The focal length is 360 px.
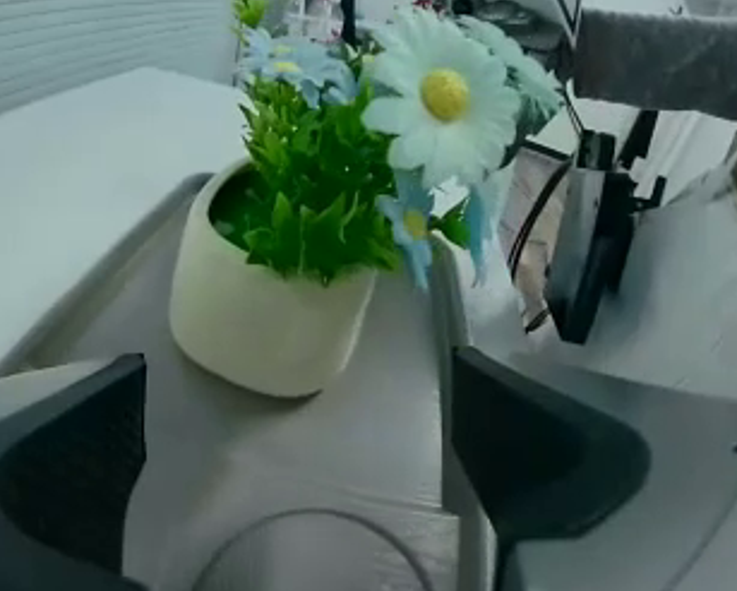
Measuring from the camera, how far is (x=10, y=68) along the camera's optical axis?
0.29m

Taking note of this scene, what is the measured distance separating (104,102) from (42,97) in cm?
17.6

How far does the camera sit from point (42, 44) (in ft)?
1.05

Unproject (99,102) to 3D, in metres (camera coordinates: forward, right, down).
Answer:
(0.352, -0.360, -0.240)

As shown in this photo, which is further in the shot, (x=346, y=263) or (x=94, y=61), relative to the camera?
(x=94, y=61)

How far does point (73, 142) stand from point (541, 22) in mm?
451

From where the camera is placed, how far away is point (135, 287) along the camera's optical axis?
0.20m

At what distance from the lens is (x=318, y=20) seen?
78.7 cm

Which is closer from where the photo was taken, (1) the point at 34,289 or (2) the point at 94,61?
(1) the point at 34,289

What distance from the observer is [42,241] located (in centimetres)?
20.1

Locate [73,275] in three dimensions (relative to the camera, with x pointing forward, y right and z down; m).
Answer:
(0.198, -0.194, -0.001)

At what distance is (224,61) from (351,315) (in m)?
1.06

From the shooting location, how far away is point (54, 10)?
30.3 centimetres

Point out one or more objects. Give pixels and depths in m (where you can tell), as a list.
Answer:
- tray (289, 570)
- pot (270, 303): 0.143 m

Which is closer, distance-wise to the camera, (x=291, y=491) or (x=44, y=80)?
(x=291, y=491)

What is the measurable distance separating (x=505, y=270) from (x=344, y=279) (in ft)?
0.81

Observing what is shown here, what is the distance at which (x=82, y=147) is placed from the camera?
0.925 ft

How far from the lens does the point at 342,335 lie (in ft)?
0.56
